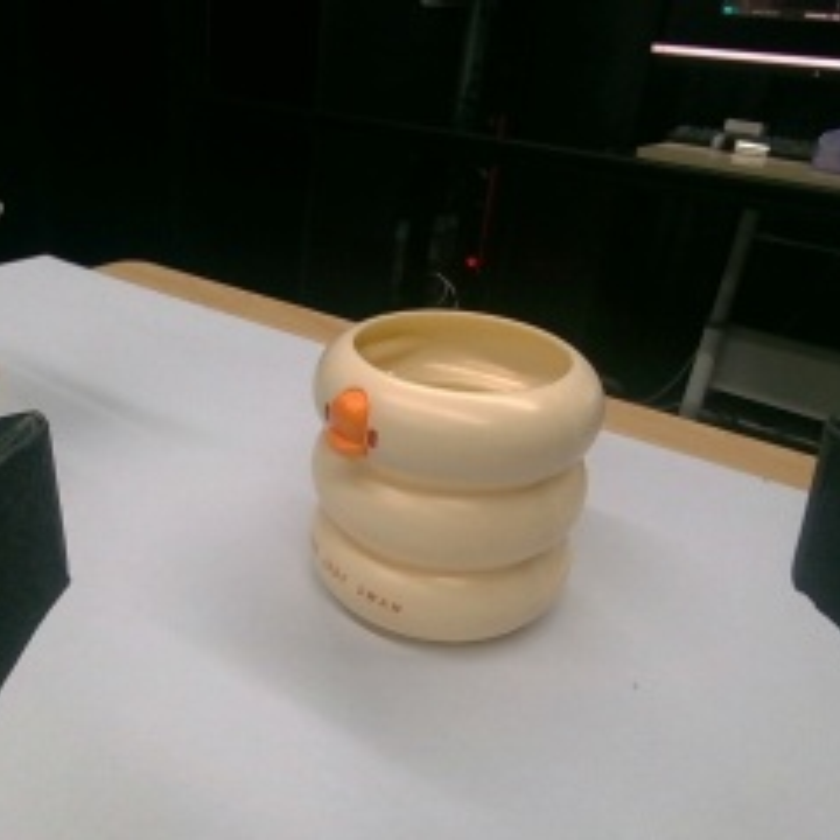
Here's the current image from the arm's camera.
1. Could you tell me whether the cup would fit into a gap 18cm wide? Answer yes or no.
Yes
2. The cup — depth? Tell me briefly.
About 23.8cm from the camera.
